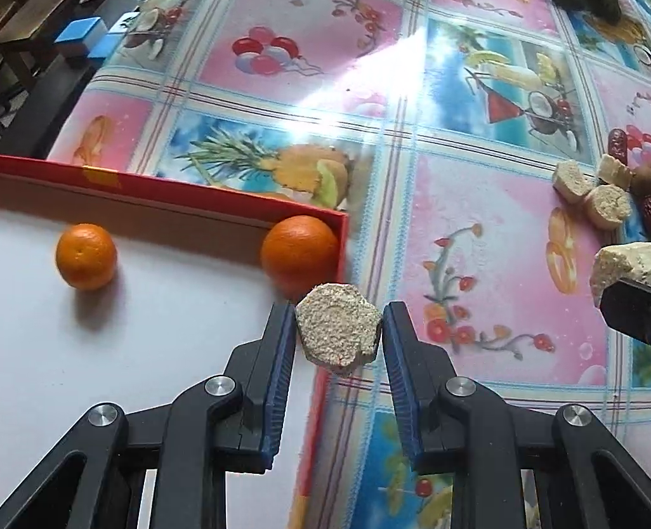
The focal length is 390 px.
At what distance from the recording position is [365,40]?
0.253 metres

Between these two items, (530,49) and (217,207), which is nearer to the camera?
(217,207)

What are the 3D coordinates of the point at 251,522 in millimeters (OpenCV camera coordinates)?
(-35, 121, 151)

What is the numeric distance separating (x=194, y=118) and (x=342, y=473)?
219 millimetres

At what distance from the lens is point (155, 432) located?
2.88 inches

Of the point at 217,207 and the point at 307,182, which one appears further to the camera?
the point at 307,182

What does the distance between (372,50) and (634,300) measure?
238mm

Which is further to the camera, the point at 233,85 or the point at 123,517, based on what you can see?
the point at 233,85

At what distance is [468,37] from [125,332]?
314 millimetres

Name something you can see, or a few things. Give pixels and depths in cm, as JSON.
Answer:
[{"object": "shallow red-rimmed tray", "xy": [165, 186], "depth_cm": 18.4}, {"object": "glossy plastic cloth", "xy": [476, 244], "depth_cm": 20.1}]

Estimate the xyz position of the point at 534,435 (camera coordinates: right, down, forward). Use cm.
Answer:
(4.4, 3.8, 6.9)

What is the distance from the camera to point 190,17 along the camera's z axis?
0.228 metres

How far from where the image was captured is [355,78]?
0.243 meters

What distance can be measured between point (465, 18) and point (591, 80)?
12.1 cm

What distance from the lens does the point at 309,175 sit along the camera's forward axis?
217mm

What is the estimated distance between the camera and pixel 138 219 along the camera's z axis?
19.9 centimetres

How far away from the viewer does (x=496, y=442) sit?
6.5 cm

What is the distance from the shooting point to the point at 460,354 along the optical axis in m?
0.182
